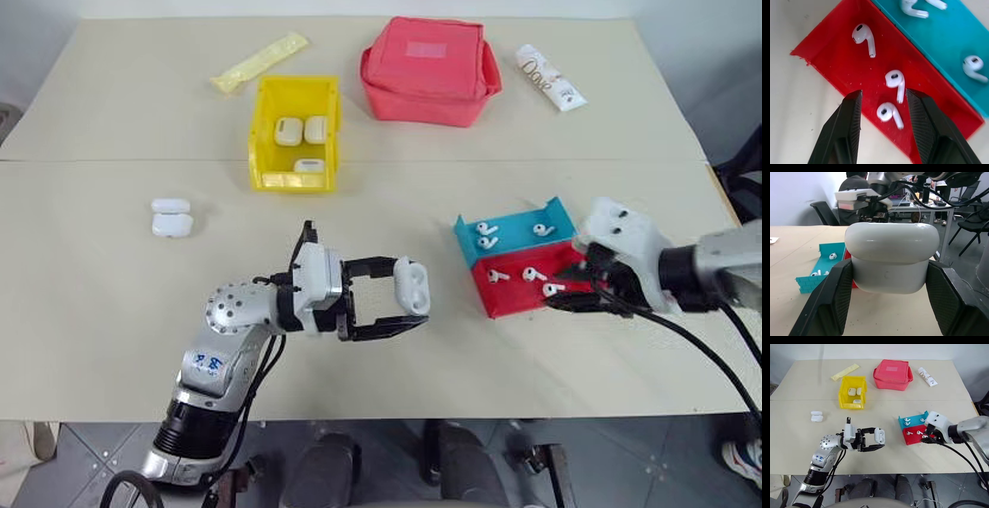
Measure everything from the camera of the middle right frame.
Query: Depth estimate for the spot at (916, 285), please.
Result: I'd say 3 in.
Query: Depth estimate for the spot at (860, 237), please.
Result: I'd say 3 in.
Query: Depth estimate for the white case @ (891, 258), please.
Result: I'd say 3 in.
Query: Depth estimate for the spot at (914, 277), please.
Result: I'd say 3 in.
